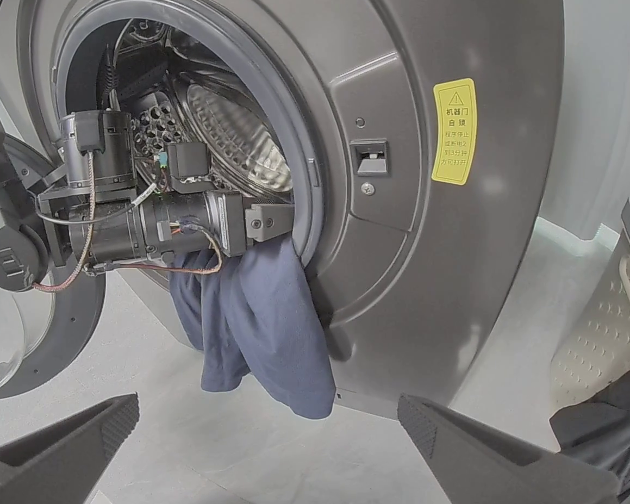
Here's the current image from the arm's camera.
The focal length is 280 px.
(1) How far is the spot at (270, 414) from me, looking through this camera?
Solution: About 0.50 m.
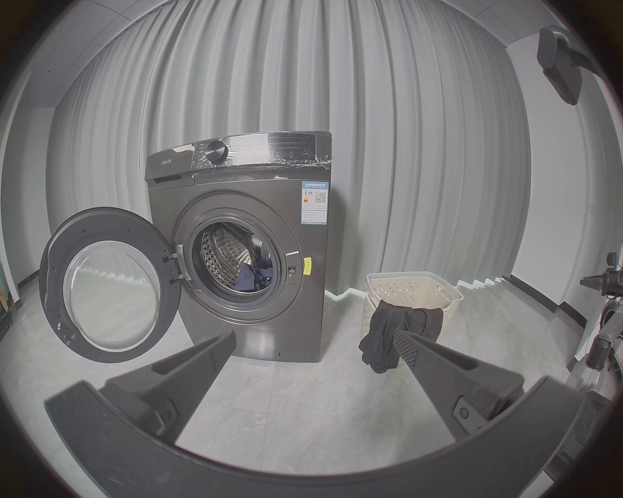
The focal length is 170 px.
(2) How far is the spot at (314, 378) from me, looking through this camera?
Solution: About 0.59 m.
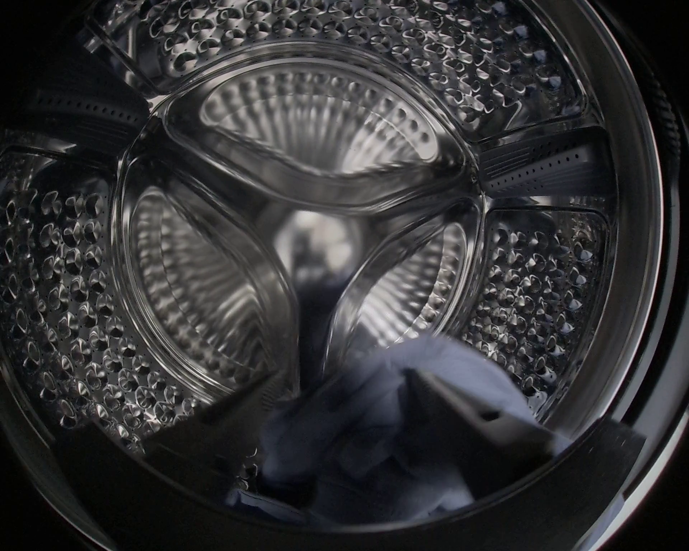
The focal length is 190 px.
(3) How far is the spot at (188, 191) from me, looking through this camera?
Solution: About 0.15 m.
